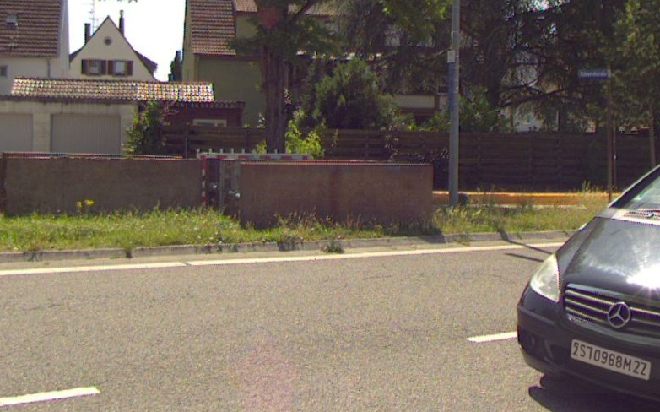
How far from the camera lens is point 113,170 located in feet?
40.8

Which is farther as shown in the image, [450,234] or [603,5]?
[603,5]

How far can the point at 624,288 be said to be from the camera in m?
4.53

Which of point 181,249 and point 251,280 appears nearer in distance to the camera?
point 251,280

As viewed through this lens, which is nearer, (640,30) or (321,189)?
(321,189)

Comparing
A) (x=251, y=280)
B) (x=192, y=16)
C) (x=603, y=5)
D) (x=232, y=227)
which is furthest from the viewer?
(x=192, y=16)

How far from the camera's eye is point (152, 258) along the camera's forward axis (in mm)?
8860

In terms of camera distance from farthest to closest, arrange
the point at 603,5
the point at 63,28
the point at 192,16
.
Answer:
the point at 63,28, the point at 192,16, the point at 603,5

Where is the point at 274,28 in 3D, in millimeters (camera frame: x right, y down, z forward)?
(-1401, -4285, 20575)

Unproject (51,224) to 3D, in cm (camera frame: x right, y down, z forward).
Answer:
(-348, 23, 1022)

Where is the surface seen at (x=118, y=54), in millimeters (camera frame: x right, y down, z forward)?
(-19188, -13168, 73447)

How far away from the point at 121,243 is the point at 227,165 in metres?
3.46

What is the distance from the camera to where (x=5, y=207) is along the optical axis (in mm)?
11653

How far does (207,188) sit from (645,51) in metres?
16.3

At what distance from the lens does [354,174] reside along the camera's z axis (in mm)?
12075

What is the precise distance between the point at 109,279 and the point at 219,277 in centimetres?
106

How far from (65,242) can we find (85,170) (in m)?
3.15

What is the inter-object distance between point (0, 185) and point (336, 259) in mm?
5455

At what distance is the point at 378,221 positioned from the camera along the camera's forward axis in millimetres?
11854

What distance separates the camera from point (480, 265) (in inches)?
365

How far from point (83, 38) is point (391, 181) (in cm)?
6585

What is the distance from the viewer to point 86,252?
9.10m

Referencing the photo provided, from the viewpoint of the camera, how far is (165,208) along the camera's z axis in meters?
11.3
